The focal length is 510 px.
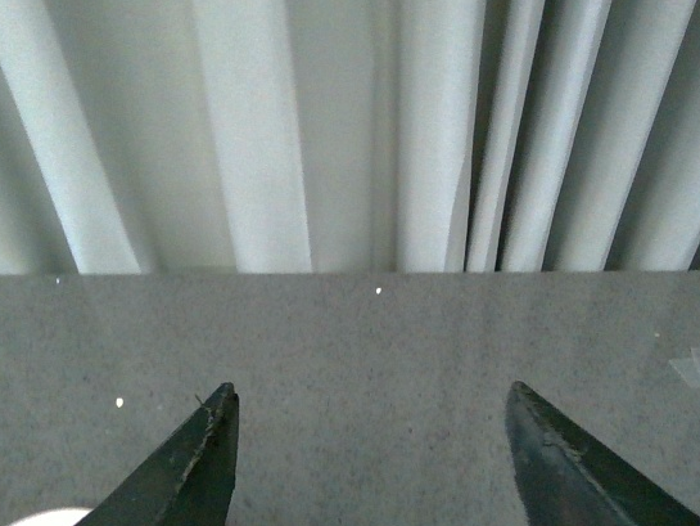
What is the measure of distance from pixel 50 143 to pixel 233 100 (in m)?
0.180

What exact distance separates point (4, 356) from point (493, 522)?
1.430ft

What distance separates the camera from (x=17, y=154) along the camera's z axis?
518 mm

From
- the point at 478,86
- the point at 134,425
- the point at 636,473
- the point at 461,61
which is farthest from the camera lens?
the point at 478,86

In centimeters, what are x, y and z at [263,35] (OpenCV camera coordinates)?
(-7.0, -18.4, 41.7)

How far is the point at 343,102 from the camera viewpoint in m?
0.460

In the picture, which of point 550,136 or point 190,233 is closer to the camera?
point 550,136

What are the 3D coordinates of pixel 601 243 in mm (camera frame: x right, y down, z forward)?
(256, -19, 530)

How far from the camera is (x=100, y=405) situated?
402mm

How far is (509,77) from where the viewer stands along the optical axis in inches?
16.91

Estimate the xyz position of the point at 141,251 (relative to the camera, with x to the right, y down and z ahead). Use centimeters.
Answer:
(-22.9, -1.3, 55.2)

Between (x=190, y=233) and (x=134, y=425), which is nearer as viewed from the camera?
(x=134, y=425)

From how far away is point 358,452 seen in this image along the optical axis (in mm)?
365

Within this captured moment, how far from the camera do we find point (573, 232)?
0.533 metres

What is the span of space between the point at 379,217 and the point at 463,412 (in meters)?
0.222

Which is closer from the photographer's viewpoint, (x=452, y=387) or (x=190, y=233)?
(x=452, y=387)

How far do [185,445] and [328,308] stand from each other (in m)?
0.434

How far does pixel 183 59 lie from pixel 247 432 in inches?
12.80

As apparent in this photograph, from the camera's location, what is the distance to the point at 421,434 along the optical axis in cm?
37.9

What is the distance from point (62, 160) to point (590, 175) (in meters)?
0.501

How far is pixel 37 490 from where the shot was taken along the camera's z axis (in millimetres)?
338

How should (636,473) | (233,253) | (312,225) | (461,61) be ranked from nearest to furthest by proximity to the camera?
1. (636,473)
2. (461,61)
3. (312,225)
4. (233,253)

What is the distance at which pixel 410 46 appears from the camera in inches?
16.86
